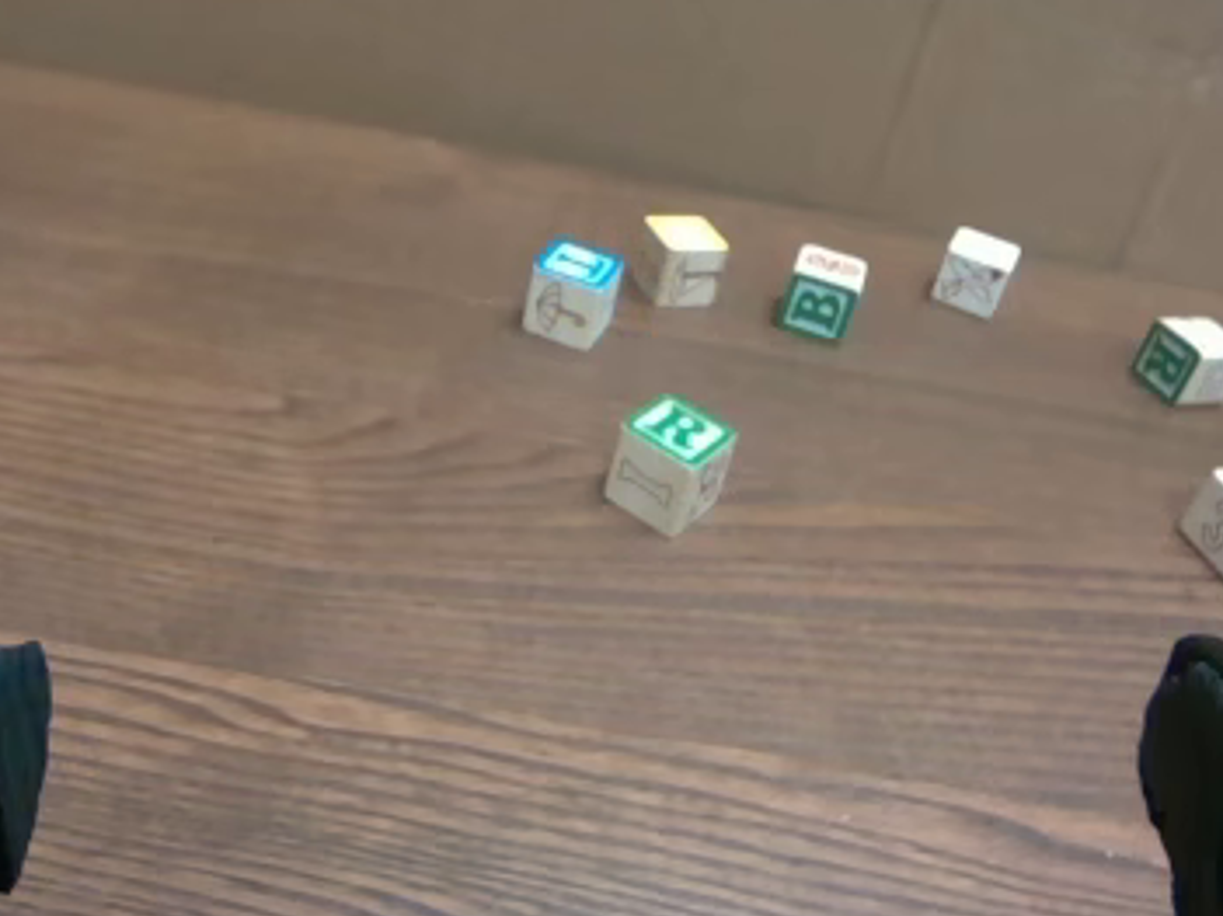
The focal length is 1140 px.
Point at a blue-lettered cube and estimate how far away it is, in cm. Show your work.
Location: (573, 273)
Edge pixels: (557, 338), (588, 246)
Span in pixels = √((588 - 557)² + (338 - 246)²) = 97 px
Physical span ≈ 3.9 cm
Depth = focal length · physical span / span in pixels = 1140 · 3.9 / 97 = 45.8 cm
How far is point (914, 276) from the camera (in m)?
0.57
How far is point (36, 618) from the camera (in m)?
0.30
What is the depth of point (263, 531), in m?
0.34
